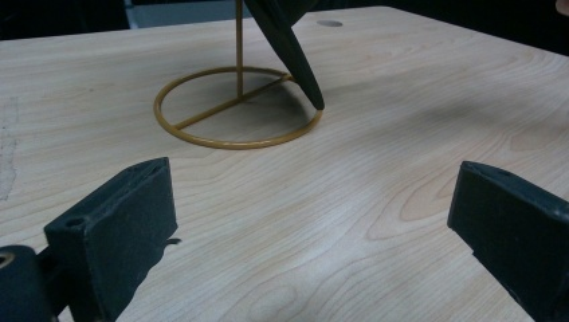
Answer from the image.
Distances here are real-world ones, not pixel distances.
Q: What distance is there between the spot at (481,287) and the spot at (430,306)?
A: 1.3 inches.
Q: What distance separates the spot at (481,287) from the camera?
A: 5.8 inches.
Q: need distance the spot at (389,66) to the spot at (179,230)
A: 13.5 inches.
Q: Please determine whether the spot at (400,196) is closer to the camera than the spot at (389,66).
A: Yes.
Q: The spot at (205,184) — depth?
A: 7.7 inches.
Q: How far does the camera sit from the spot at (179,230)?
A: 6.6 inches.
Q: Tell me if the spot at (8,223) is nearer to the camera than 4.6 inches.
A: No.
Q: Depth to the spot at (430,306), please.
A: 5.5 inches.
